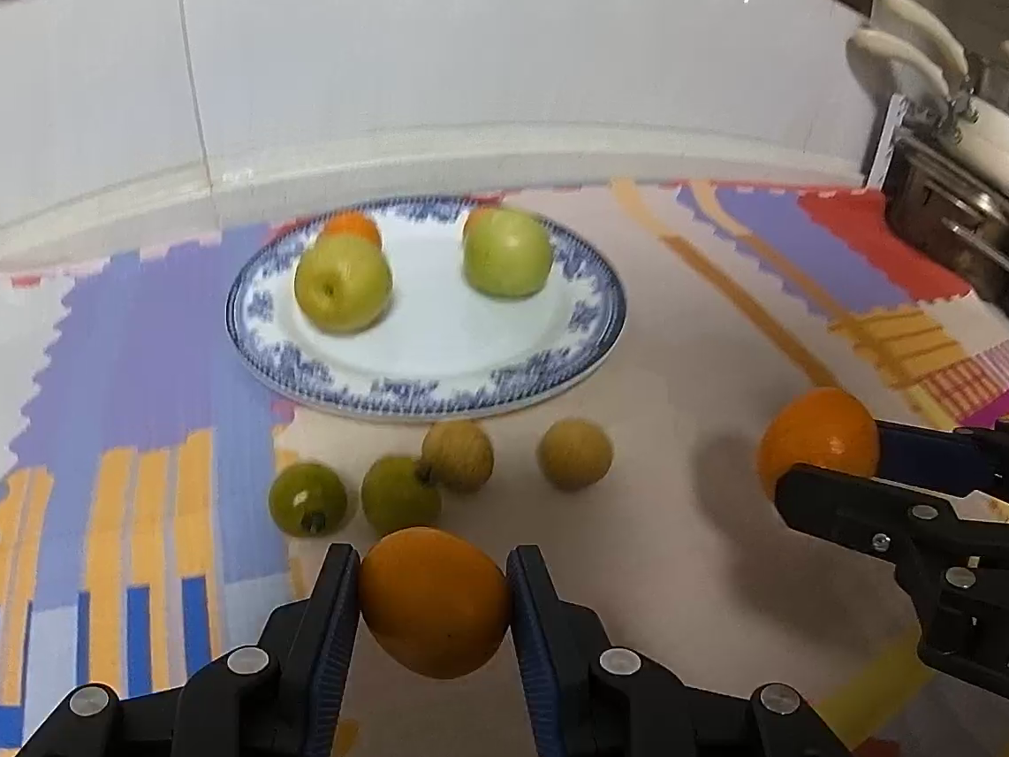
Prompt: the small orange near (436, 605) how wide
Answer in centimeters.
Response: Maybe 3.4 cm.

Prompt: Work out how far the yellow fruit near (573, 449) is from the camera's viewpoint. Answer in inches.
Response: Close to 7.7 in.

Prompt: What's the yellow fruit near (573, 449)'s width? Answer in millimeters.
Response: roughly 28 mm

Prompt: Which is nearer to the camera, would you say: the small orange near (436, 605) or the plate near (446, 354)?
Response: The small orange sits closer.

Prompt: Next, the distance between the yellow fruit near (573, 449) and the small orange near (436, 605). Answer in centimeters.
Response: roughly 11.1 cm

